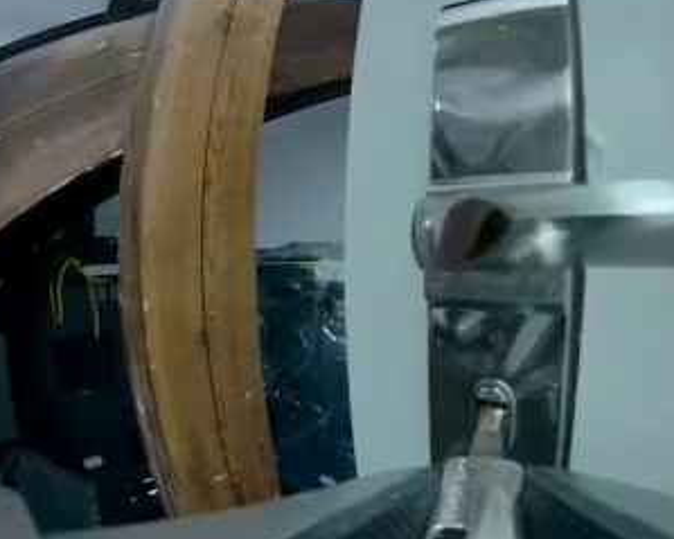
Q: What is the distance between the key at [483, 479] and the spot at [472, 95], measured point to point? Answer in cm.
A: Around 15.4 cm
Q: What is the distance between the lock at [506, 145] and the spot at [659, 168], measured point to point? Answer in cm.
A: Around 6.3 cm
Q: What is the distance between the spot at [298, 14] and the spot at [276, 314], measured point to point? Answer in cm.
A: Around 73.2 cm
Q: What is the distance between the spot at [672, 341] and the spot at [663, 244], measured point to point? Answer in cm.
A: Around 3.8 cm
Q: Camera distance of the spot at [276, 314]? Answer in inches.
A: Around 39.3 in
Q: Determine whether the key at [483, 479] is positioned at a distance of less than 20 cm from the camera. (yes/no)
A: Yes
